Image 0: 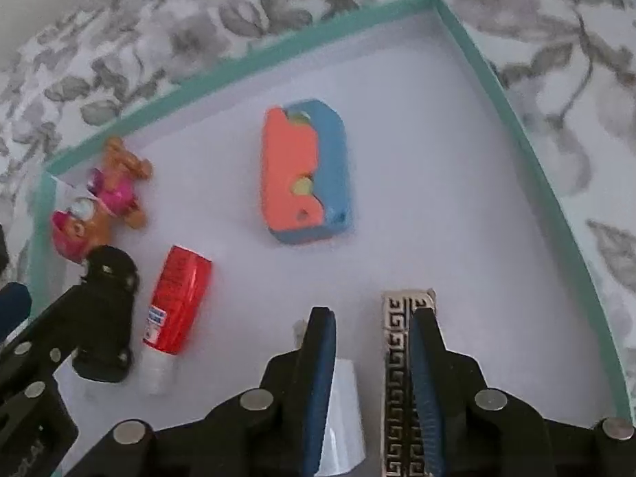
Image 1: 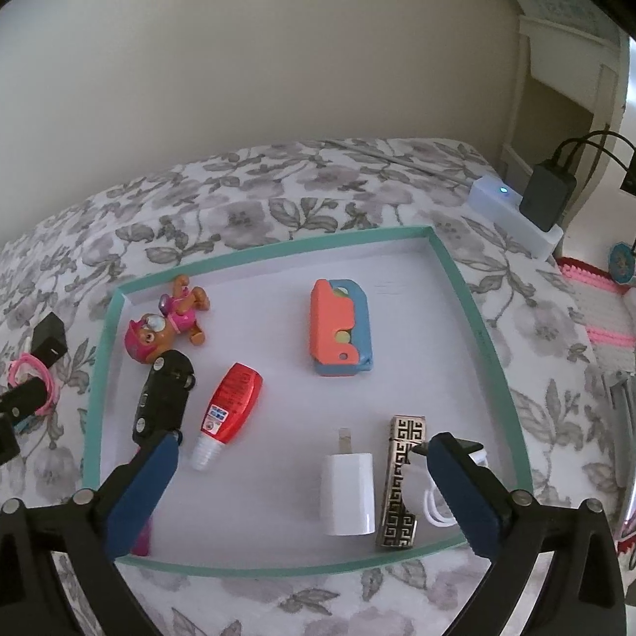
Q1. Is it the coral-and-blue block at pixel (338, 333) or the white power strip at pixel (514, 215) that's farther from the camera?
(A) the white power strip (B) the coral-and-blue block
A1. A

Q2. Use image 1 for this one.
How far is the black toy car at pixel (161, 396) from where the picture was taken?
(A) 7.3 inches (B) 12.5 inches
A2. A

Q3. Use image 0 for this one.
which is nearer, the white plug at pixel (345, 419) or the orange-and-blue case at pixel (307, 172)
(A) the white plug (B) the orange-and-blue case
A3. A

